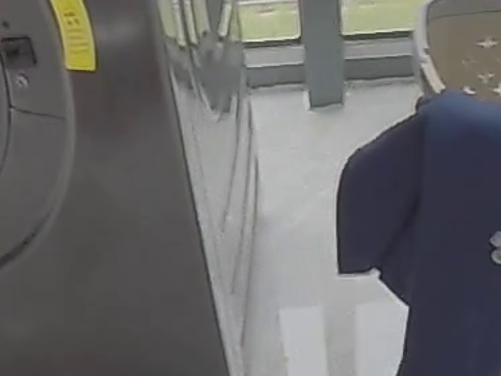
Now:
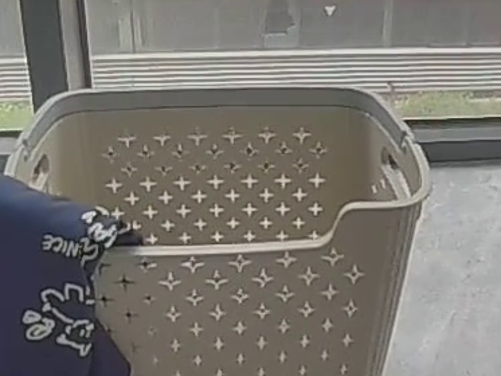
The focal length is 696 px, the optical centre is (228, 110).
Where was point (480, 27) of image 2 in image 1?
out of view
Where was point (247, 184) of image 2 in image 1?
out of view
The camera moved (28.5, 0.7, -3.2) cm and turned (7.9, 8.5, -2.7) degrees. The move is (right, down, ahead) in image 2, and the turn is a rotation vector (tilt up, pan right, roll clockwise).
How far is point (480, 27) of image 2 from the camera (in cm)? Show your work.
Same point in image 1: out of view, so can't triangulate
Depth by eye ~ 129.7 cm
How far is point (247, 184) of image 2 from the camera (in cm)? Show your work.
Same point in image 1: out of view, so can't triangulate
Depth by eye ~ 82.3 cm
